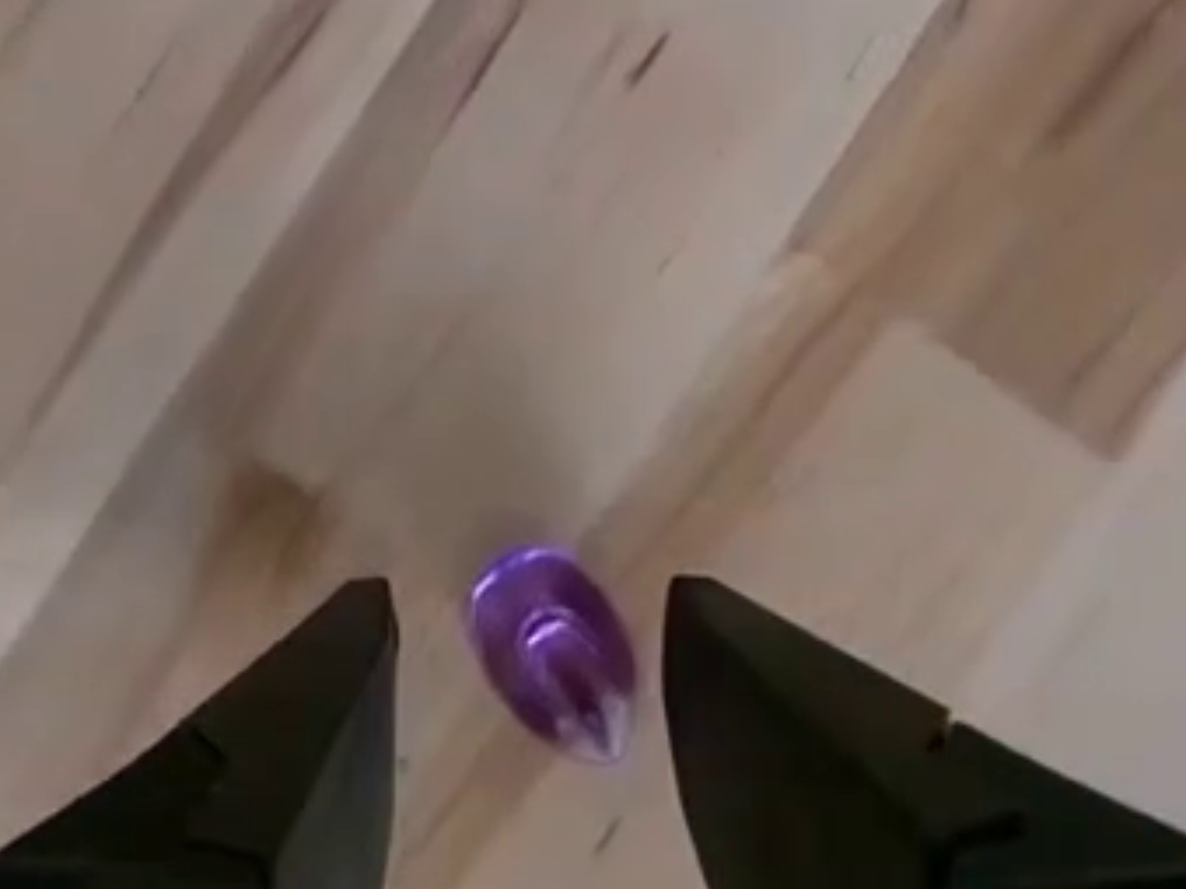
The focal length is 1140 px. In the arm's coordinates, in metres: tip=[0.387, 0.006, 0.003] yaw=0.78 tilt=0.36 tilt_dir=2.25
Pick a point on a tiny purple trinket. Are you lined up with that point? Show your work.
Tiny purple trinket: pixel (551, 652)
Where the gripper would land: (535, 604)
Gap right in the picture ≈ 0.002 m
Gap up in the picture ≈ -0.005 m
Picture right, in the arm's axes = (cos(yaw), sin(yaw)) = (cos(0.78), sin(0.78)) = (0.711, 0.703)
Picture up, in the arm's axes = (-sin(yaw), cos(yaw)) = (-0.703, 0.711)
Move = gap right × picture right + gap up × picture up = 0.002 × (0.711, 0.703) + (-0.005) × (-0.703, 0.711) = (0.005, -0.002) m
New position = tip + move = (0.387, 0.006) + (0.005, -0.002) = (0.392, 0.004) m
Length of the move = √(0.005² + (-0.002)²) = 0.005 m
Lined up (within 0.02 m)? 0.005 < 0.02, so yes
